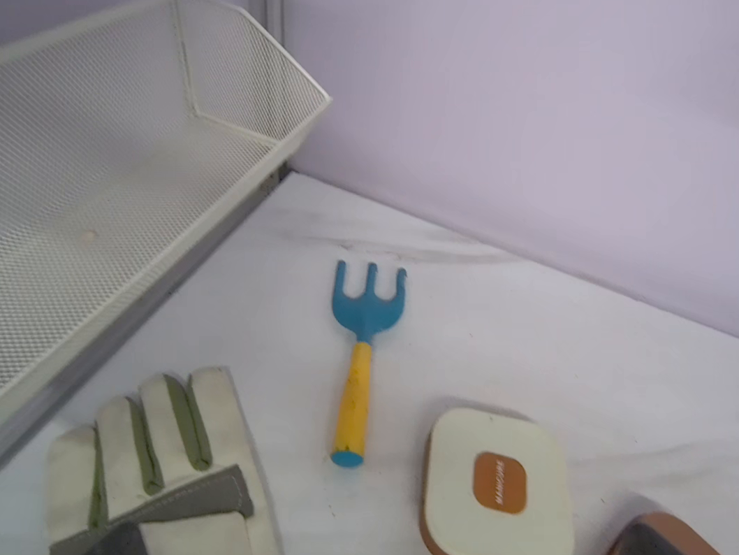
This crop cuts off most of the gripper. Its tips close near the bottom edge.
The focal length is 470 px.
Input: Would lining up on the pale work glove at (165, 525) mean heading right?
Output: No.
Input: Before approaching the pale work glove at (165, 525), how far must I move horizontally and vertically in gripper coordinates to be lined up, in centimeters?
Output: Shift 14.9 cm left and 18.5 cm down.
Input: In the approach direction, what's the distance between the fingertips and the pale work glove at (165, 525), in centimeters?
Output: Roughly 14.9 cm ahead of the tips.
